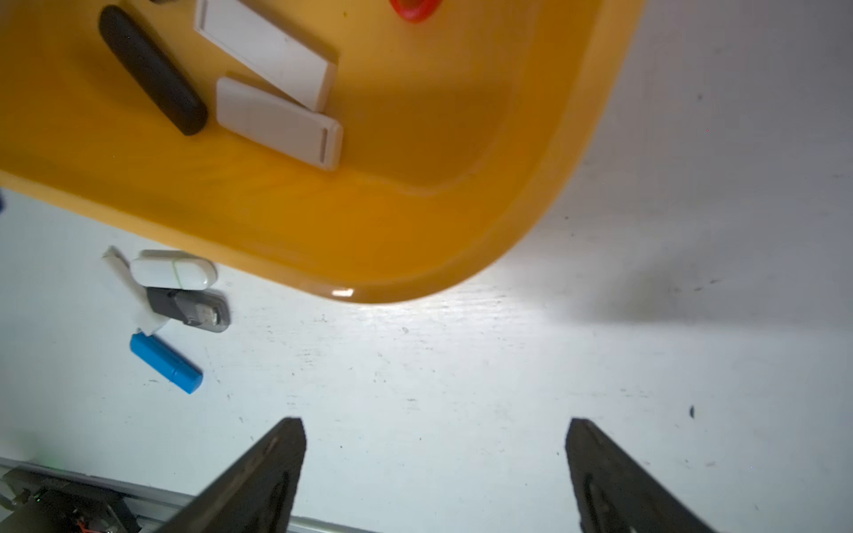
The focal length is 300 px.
alignment offset from the gripper's centerline to the frosted white rectangular drive at column 232, row 26: 76 mm left, 113 mm up
the frosted white rectangular drive at column 232, row 26 axial distance ahead of gripper: 78 mm
